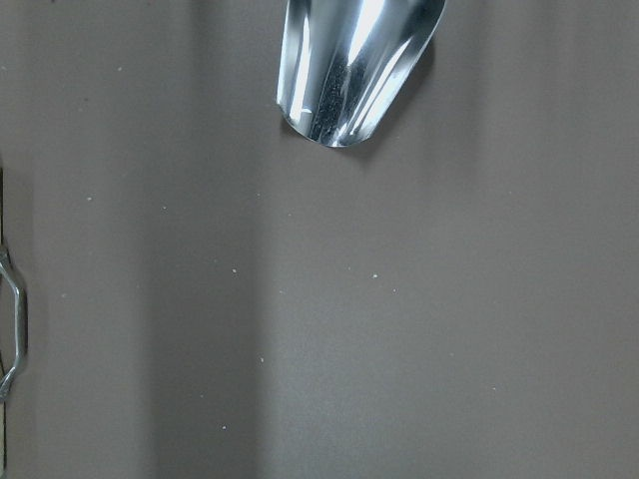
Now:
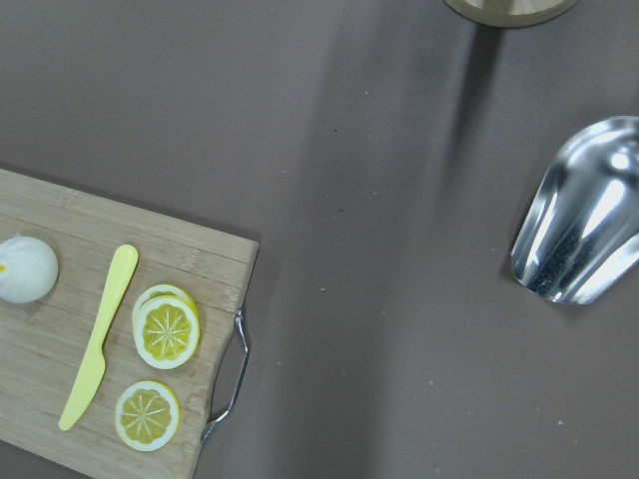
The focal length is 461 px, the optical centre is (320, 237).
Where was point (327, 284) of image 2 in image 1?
[94, 190]
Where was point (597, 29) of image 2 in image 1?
out of view
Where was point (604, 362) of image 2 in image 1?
[406, 201]
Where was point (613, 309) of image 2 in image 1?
[405, 142]
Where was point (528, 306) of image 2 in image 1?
[318, 160]
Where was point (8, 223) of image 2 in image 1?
out of view
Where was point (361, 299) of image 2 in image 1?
[137, 198]
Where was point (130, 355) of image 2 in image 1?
out of view
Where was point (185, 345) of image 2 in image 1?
out of view
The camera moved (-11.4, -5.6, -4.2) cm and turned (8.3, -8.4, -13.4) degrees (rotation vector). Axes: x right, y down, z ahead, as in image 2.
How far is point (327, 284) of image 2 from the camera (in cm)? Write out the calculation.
Match in image 1: (94, 190)
Lens distortion: small
Corrected for the turn = (94, 190) rotated by (-8.3, 8.4, 13.4) degrees = (182, 217)
Parallax in x = 182 - 327 = -145 px
Pixels from centre = 182 - 320 = -138 px
Depth = (focal length * move right - pixels from centre * move ahead) / parallax = (461 * (-11.4) - (-138) * (-4.2)) / (-145) = (-5255.4 - 579.6) / (-145) = -5835 / (-145) = 40.2 cm
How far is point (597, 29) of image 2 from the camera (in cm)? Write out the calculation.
Match in image 1: out of view, so can't triangulate
Depth: about 38.5 cm
